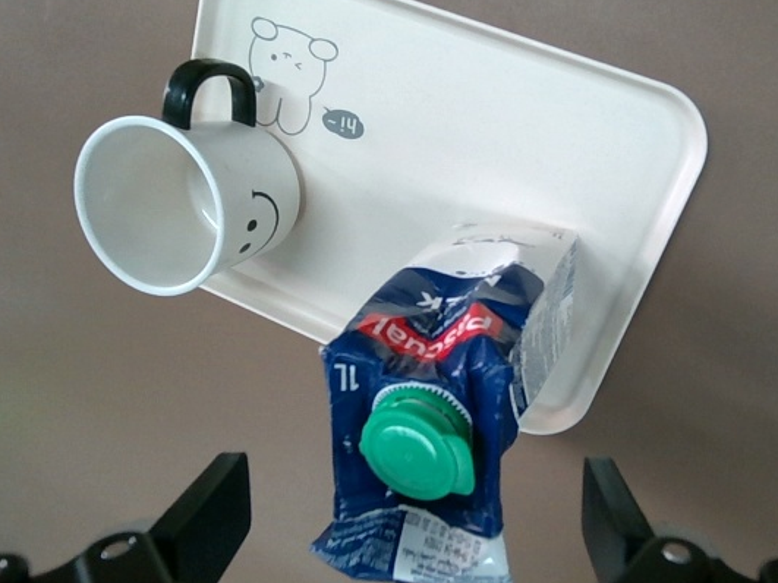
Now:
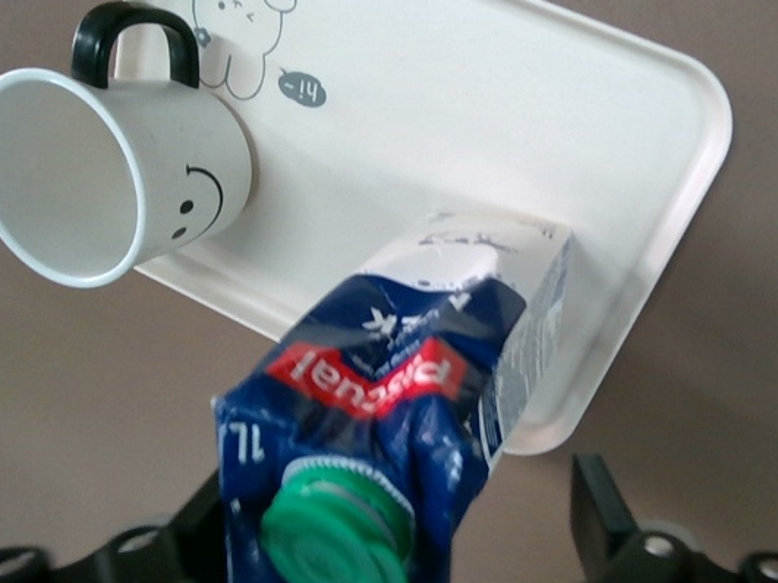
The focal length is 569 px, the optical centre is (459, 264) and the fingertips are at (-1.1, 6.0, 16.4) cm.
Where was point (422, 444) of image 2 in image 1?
[477, 370]
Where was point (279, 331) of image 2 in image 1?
[324, 335]
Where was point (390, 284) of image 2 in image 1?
[434, 274]
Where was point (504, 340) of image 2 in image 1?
[528, 312]
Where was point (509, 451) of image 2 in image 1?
[529, 432]
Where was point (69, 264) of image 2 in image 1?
[153, 276]
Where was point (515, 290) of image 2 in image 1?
[534, 274]
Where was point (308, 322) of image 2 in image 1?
[375, 301]
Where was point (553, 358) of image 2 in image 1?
[566, 345]
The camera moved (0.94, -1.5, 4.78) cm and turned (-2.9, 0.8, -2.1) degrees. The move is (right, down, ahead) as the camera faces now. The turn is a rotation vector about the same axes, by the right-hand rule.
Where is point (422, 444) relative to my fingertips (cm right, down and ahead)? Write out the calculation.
Match in image 1: (477, 370)
Lens distortion: small
Corrected for the turn = (477, 370) rotated by (2.9, -0.8, 2.1) degrees = (466, 341)
Shift in y = 341 - 444 = -103 px
Pixels from centre = 341 - 264 = 77 px
Depth = (focal length × move down - pixels from centre × move ahead) / shift = (569 × (-1.5) - 77 × 4.78) / (-103) = (-853.5 - 368.06) / (-103) = -1221.56 / (-103) = 11.9 cm
Right of the camera = (x - centre x) × depth / focal length = (422 - 459) × 11.9 / 569 = -0.8 cm
Down from the camera = (y - centre y) × depth / focal length = (444 - 264) × 11.9 / 569 = 3.8 cm
Offset = (right, down, depth) - fingertips = (-0.8, 3.8, 11.9) - (-1.1, 6.0, 16.4) = (0.3, -2.2, -4.5) cm
Between the fingers? no
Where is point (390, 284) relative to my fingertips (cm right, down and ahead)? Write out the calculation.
Match in image 1: (434, 274)
Lens distortion: small
Corrected for the turn = (434, 274) rotated by (2.9, -0.8, 2.1) degrees = (426, 244)
Shift in y = 244 - 284 = -40 px
Pixels from centre = 244 - 264 = -20 px
Depth = (focal length × move down - pixels from centre × move ahead) / shift = (569 × (-1.5) - (-20) × 4.78) / (-40) = (-853.5 - (-95.6)) / (-40) = -757.9 / (-40) = 18.9 cm
Right of the camera = (x - centre x) × depth / focal length = (390 - 459) × 18.9 / 569 = -2.3 cm
Down from the camera = (y - centre y) × depth / focal length = (284 - 264) × 18.9 / 569 = 0.7 cm
Offset = (right, down, depth) - fingertips = (-2.3, 0.7, 18.9) - (-1.1, 6.0, 16.4) = (-1.2, -5.3, 2.5) cm
Between the fingers? no
